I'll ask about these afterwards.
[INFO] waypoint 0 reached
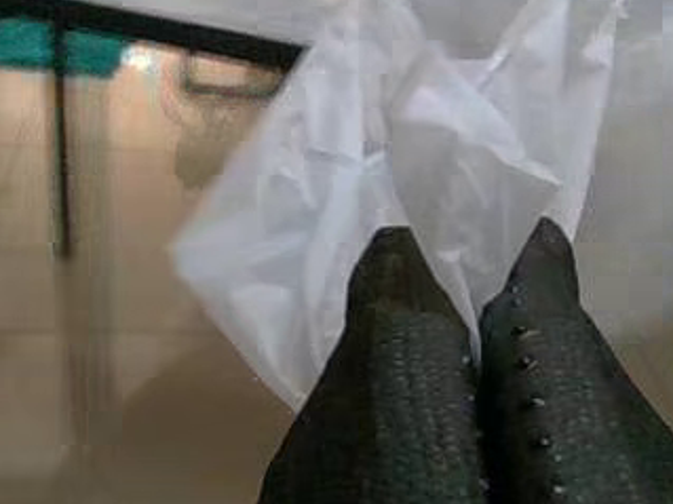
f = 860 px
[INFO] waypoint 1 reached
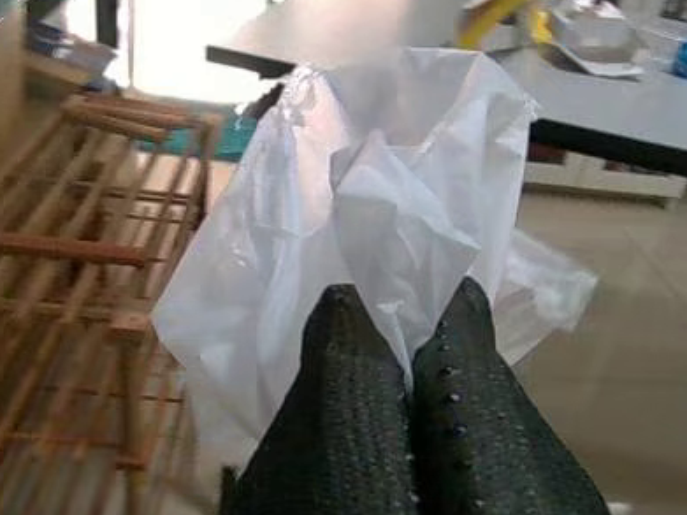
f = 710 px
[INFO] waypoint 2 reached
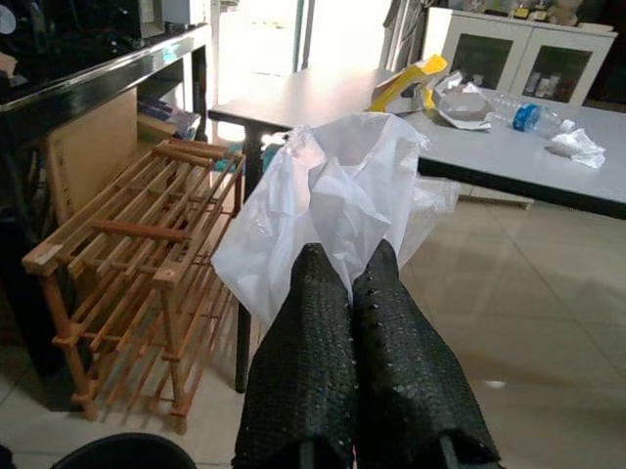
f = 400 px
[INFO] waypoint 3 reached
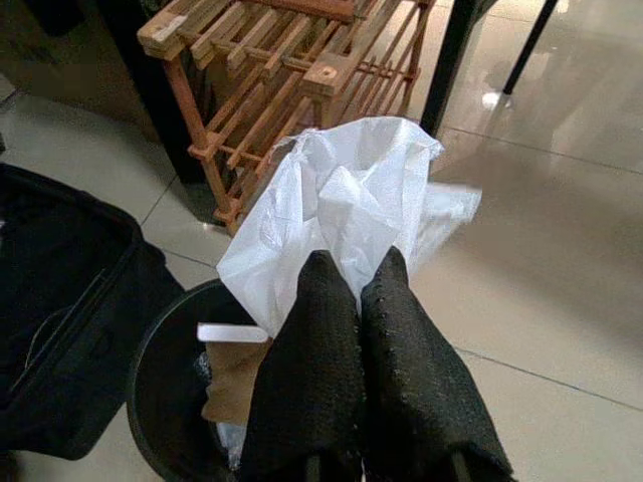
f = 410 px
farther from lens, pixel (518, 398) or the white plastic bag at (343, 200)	pixel (518, 398)
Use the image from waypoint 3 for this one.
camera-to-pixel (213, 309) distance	528 mm
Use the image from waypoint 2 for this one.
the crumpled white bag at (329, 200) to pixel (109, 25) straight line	1055 mm
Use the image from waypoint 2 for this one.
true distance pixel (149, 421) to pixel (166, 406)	46 mm
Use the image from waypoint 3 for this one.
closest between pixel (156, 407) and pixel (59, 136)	pixel (156, 407)
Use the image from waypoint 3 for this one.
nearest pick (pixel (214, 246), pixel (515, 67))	pixel (214, 246)
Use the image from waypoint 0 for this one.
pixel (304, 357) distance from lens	110 mm
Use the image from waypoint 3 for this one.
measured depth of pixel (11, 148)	939 mm
